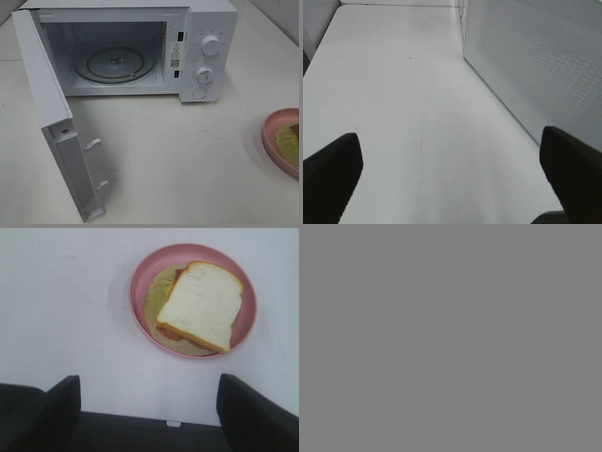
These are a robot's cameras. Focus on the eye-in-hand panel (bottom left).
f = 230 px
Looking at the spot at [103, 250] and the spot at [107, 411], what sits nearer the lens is the spot at [107, 411].
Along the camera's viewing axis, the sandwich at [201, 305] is 344 millimeters out.
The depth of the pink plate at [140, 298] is 391 millimeters.
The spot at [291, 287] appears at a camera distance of 438 millimeters.
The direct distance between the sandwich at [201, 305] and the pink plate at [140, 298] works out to 104 millimeters.
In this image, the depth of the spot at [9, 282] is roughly 390 millimeters.
